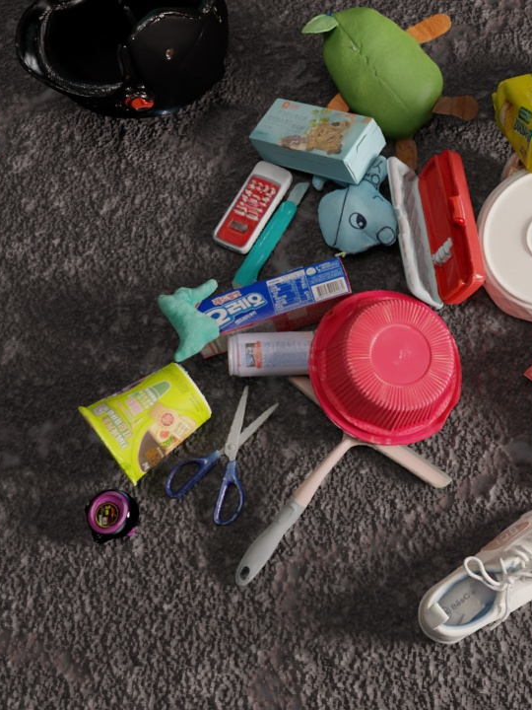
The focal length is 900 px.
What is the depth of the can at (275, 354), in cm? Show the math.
Edges: (227, 355), (309, 353)
Physical size across the view ≈ 9.9 cm
Apparent size = √((309 − 227)² + (355 − 353)²) = 82 px
Distance from the camera = focal length × physical size ÷ apparent size = 900 × 9.9 ÷ 82 = 108.7 cm
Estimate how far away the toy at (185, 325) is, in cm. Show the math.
Edges: (180, 287), (198, 352)
Physical size across the view ≈ 8.1 cm
Apparent size = √((198 − 180)² + (352 − 287)²) = 67 px
Distance from the camera = focal length × physical size ÷ apparent size = 900 × 8.1 ÷ 67 = 108.8 cm
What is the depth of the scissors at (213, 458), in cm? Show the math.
Edges: (245, 388), (180, 498)
Physical size across the view ≈ 15.3 cm
Apparent size = √((245 − 180)² + (498 − 388)²) = 128 px
Distance from the camera = focal length × physical size ÷ apparent size = 900 × 15.3 ÷ 128 = 107.6 cm
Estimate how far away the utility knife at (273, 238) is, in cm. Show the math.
Edges: (302, 182), (239, 287)
Physical size across the view ≈ 16.2 cm
Apparent size = √((302 − 239)² + (287 − 182)²) = 122 px
Distance from the camera = focal length × physical size ÷ apparent size = 900 × 16.2 ÷ 122 = 119.5 cm
